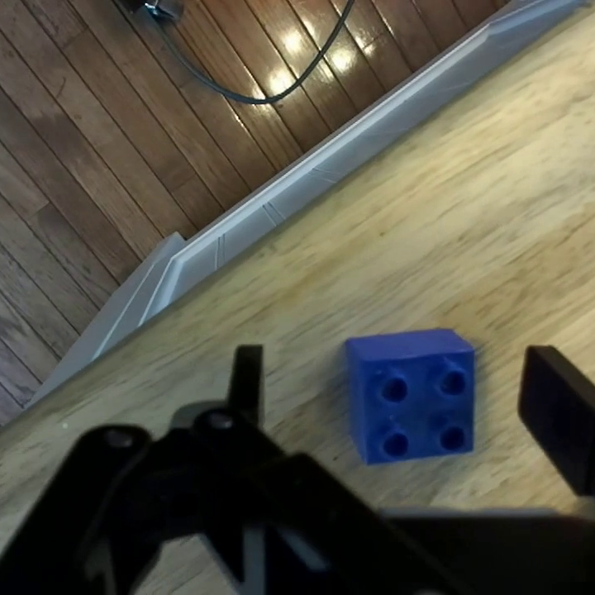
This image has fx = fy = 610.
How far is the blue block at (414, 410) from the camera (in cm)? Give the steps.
True size ≈ 3.5 cm
Edges: (407, 332), (419, 459)
Size in pixels = √((419 - 407)² + (459 - 332)²) = 128 px
Distance from the camera = focal length × true size / size in pixels = 610 × 3.5 / 128 = 16.7 cm
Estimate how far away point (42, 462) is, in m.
0.176
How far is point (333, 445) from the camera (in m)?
0.185
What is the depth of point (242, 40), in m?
0.992
